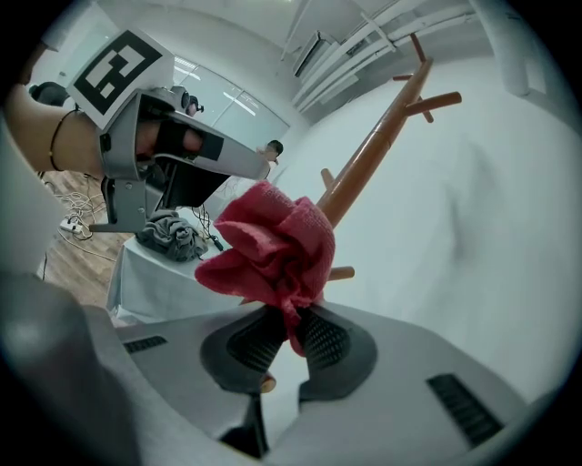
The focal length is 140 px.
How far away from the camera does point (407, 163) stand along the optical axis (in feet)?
1.135

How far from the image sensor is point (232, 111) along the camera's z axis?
1.691 metres

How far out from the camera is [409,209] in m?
0.294

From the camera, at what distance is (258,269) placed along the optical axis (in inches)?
3.53

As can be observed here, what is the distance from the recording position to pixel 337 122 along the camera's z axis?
109.3 cm

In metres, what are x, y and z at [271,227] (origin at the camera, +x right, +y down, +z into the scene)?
(-0.014, -0.003, 0.092)

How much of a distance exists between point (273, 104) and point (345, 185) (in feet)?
8.819

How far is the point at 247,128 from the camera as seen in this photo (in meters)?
1.883

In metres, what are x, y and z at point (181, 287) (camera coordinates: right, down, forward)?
(-0.354, 0.179, 0.356)

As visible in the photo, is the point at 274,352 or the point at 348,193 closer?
the point at 274,352

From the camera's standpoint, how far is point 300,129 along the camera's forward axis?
2.070 m

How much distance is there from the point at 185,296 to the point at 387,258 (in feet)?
2.025

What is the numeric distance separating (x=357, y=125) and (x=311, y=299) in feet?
3.622

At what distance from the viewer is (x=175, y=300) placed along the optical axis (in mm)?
366

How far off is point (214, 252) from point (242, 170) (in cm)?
54.9

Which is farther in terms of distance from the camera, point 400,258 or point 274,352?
point 400,258

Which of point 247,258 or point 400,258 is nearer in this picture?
point 247,258
